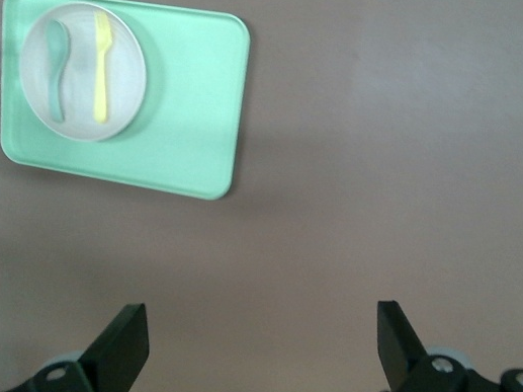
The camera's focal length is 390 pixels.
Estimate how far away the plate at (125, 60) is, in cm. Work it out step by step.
True span ≈ 20.0 cm
Edge pixels: (82, 3), (82, 140)
Apparent span = 140 - 3 = 137 px
Distance from the camera = focal length · true span / apparent span = 390 · 20.0 / 137 = 56.9 cm
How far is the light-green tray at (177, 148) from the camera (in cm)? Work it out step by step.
True span ≈ 26.7 cm
Edge pixels: (106, 179), (129, 1)
Apparent span = √((129 - 106)² + (179 - 1)²) = 179 px
Distance from the camera = focal length · true span / apparent span = 390 · 26.7 / 179 = 58.2 cm
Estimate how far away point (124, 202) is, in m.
0.61
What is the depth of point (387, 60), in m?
0.53
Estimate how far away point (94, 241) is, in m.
0.63
